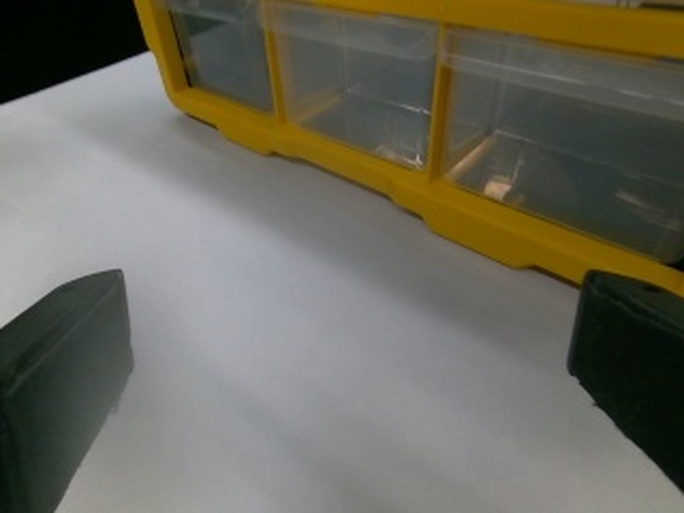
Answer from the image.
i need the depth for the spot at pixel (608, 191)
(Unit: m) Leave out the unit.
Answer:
0.20
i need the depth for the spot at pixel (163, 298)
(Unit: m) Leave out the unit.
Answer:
0.24
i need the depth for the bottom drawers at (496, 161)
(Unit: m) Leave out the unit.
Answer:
0.23
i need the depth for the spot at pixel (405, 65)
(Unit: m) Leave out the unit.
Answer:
0.23
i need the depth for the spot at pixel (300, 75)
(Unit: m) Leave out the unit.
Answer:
0.29
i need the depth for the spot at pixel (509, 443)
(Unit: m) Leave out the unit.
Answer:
0.18
